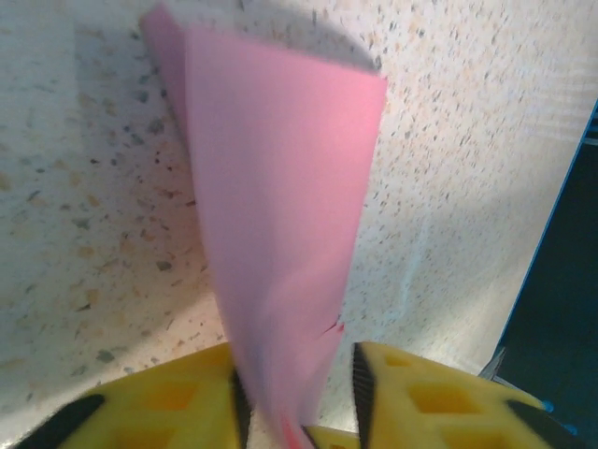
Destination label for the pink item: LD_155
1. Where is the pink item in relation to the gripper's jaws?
The pink item is between the gripper's yellow and black jaws, above the speckled surface.
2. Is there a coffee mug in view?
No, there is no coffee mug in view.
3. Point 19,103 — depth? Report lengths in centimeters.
6.3
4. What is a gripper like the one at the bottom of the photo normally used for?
Grasping and holding objects
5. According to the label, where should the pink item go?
The pink item should go to LD_155.
